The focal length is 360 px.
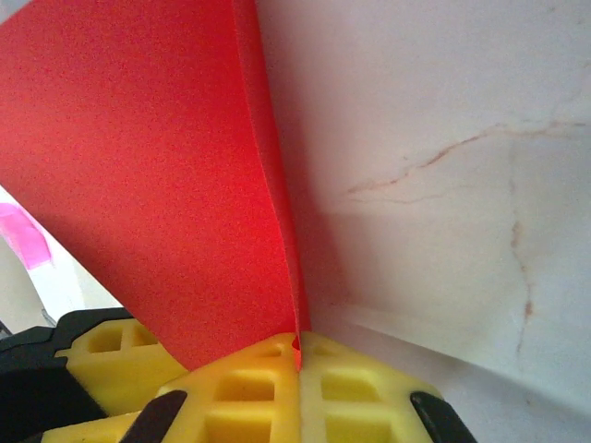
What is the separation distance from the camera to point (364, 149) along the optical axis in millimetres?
81

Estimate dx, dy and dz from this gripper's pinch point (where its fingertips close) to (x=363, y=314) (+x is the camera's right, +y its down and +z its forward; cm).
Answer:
(1.8, -0.8, 0.7)

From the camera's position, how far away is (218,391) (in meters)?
0.07

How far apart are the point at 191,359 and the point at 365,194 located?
0.08 meters

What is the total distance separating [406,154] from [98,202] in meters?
0.09

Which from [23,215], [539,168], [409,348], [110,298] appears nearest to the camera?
[539,168]

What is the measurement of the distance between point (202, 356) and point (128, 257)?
4.0 cm

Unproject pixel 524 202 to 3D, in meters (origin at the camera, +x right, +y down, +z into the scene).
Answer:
(0.041, -0.003, 0.064)

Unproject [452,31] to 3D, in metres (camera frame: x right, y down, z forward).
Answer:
(0.027, -0.032, 0.061)

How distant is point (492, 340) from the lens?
0.254 ft

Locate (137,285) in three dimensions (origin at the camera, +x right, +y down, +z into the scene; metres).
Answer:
(-0.051, 0.021, 0.118)

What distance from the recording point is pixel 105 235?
11.6 centimetres

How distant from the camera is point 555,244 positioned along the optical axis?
0.206 feet

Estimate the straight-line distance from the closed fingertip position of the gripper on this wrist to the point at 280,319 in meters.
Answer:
0.02

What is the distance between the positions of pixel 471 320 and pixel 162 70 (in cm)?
9.9

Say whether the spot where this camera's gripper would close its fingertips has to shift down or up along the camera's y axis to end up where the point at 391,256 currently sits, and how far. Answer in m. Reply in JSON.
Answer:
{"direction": "up", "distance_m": 0.025}

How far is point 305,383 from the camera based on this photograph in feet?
0.22

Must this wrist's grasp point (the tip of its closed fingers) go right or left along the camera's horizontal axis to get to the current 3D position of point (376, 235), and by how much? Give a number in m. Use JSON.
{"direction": "right", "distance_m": 0.019}

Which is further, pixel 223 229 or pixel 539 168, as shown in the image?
pixel 223 229

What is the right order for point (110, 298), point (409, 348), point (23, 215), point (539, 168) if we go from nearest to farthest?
point (539, 168), point (409, 348), point (110, 298), point (23, 215)

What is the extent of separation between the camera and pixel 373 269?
9.2cm

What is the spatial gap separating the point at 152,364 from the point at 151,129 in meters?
0.07

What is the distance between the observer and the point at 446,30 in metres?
0.06

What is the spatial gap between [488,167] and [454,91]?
15mm

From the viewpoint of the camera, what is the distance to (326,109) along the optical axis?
0.275ft

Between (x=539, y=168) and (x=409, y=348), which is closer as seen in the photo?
(x=539, y=168)
